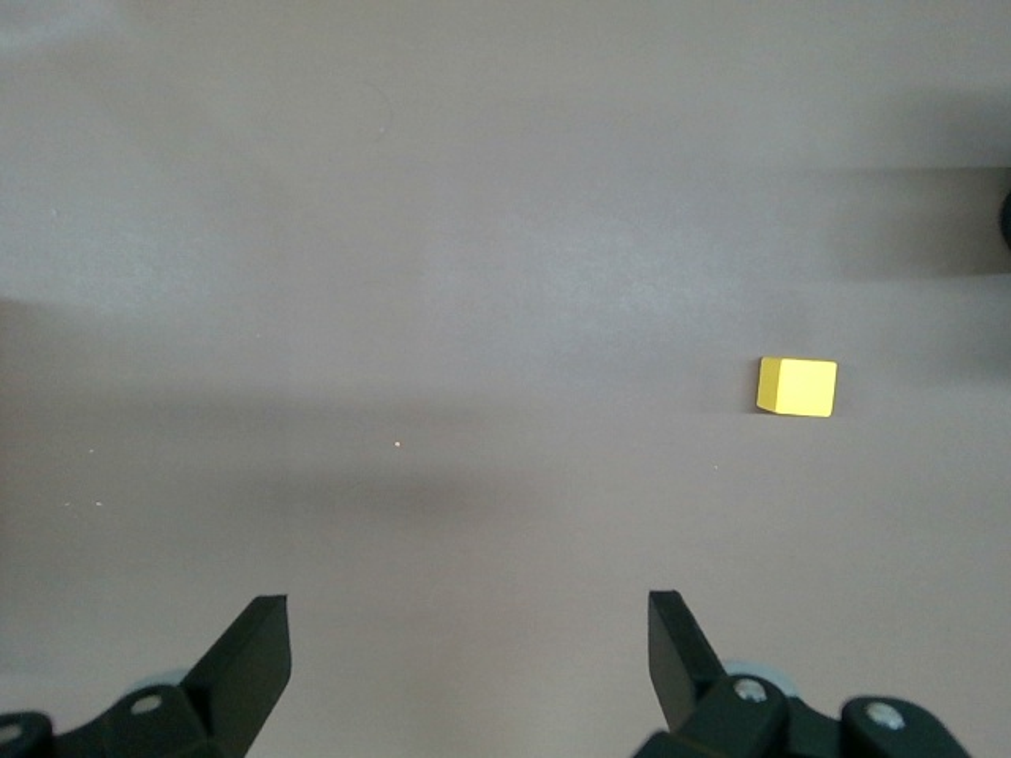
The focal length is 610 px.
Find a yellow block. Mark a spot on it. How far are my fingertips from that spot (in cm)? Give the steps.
Where the fingertips would meet: at (469, 604), depth ≈ 16.4 cm
Yellow block: at (795, 386), depth ≈ 54.0 cm
Ahead = object depth - fingertip depth = 54.0 - 16.4 = 37.6 cm
Right of the fingertips ≈ 26.5 cm
Down from the fingertips ≈ -5.6 cm
Straight-line distance = √(ahead² + right² + down²) = √(37.6² + 26.5² + (-5.6)²) = 46.3 cm
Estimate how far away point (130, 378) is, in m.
0.610
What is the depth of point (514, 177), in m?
0.581
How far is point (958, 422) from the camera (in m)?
0.585
